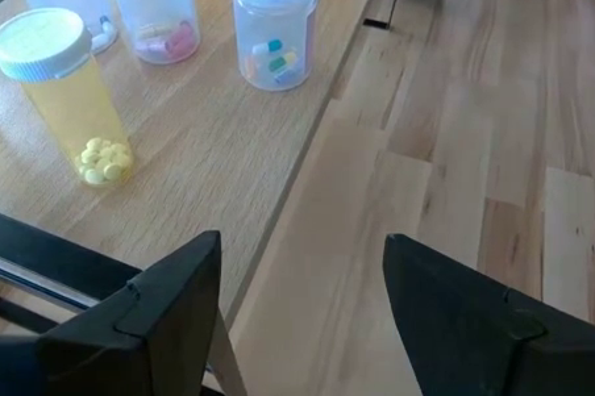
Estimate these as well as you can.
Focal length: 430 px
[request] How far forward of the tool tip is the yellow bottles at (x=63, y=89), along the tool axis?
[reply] about 31 mm
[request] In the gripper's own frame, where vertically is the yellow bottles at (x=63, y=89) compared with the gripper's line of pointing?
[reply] up: 37 mm
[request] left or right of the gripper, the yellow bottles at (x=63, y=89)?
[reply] left
